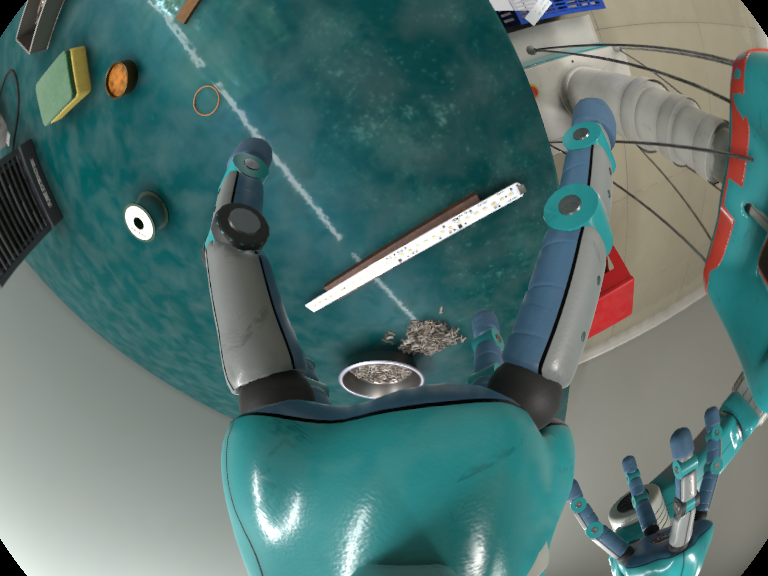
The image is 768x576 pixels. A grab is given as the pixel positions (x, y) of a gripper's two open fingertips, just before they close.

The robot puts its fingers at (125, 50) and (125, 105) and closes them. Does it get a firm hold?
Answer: Yes

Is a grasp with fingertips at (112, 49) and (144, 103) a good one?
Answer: Yes

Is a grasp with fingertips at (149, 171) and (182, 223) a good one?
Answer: No

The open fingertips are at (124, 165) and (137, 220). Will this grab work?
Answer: No

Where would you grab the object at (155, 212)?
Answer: [[133, 188], [167, 235]]

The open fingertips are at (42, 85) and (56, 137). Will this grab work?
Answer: No

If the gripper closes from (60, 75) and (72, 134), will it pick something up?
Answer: No

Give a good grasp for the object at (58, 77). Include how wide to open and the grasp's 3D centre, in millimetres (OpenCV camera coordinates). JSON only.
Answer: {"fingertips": [[75, 112], [77, 43]], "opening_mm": 87, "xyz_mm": [-346, -235, 94]}

